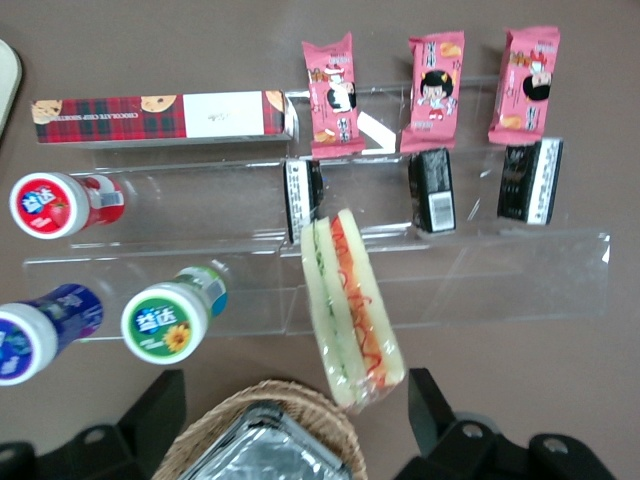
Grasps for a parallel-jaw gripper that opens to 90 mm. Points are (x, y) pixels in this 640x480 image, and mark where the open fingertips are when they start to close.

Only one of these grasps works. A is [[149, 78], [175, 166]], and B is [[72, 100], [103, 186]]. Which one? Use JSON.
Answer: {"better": "A", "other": "off_balance"}

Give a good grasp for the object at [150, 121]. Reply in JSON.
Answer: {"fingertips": [[169, 91], [174, 154]]}

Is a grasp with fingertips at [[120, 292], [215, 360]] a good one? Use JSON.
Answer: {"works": true}

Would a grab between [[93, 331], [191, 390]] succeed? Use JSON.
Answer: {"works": false, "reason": "misses"}

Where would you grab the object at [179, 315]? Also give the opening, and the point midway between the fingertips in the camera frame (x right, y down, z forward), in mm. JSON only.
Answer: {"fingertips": [[143, 274], [212, 348]], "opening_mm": 76, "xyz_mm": [-110, 54, 290]}

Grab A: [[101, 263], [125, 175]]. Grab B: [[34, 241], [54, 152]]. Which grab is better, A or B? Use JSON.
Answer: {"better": "B", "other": "misses"}

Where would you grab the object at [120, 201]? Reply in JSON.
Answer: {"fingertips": [[61, 161], [73, 247]]}

